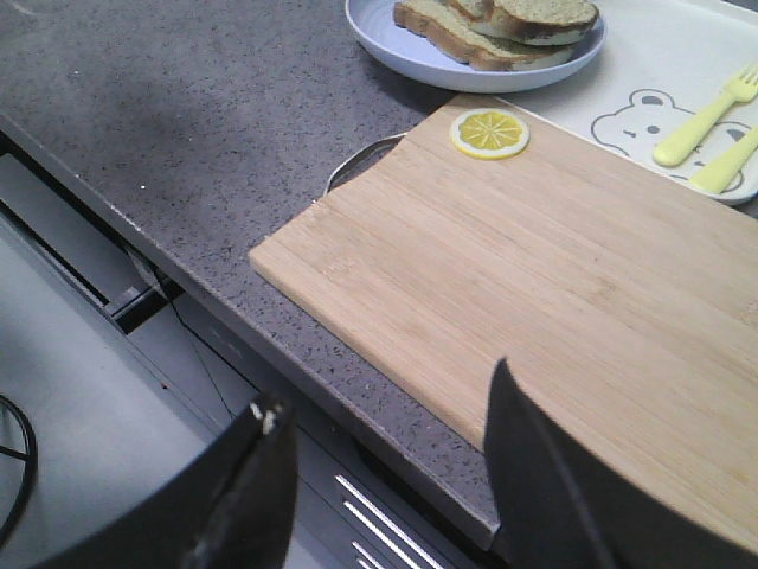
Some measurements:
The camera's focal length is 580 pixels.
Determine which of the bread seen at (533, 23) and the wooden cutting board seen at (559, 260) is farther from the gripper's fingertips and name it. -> the bread
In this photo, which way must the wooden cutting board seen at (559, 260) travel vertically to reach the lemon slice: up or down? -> up
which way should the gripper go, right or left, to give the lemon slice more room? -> left
